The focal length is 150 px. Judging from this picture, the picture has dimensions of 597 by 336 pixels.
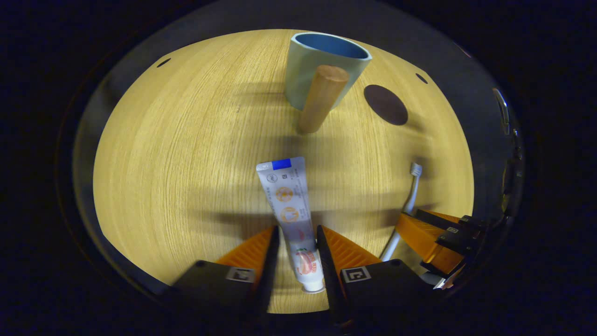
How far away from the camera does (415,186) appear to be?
0.17 meters

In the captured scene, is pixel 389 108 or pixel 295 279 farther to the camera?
pixel 389 108

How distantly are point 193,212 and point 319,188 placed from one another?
0.16m

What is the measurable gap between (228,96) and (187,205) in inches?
6.99

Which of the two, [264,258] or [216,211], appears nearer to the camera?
[264,258]

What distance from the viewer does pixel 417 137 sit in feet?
0.66

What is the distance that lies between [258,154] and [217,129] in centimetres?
7.0

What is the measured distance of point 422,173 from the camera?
188 millimetres

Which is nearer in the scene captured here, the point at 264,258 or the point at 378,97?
the point at 264,258

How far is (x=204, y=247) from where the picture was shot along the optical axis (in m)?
0.14

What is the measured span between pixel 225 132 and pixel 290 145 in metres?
0.08

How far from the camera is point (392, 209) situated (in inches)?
6.69

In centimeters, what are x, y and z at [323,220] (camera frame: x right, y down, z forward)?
(3.0, 6.3, 15.8)

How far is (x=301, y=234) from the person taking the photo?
0.13 meters

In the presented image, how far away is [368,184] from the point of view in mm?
172

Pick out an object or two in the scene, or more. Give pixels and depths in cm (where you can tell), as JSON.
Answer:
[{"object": "cup", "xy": [322, 65]}, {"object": "coaster", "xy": [385, 98], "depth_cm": 20.7}, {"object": "toothpaste", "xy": [290, 210]}]

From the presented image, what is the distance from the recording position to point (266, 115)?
175 mm

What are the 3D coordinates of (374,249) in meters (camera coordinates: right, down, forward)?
(0.104, 0.121, 0.158)
